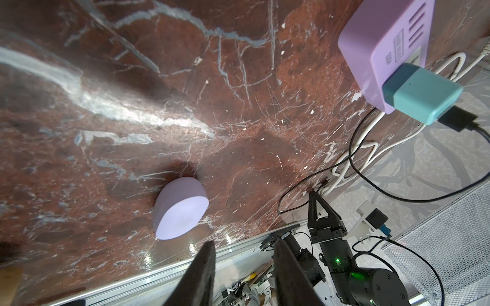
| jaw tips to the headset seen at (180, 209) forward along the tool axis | 0.041 meters |
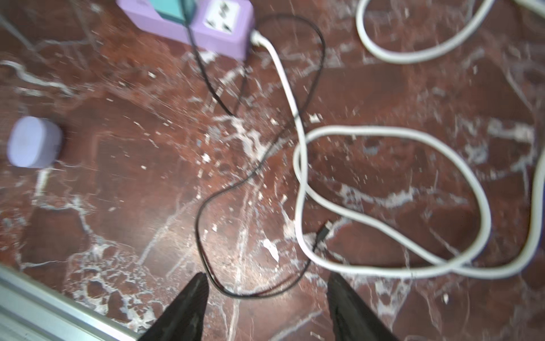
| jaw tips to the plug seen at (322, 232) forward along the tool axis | 0.110 meters |
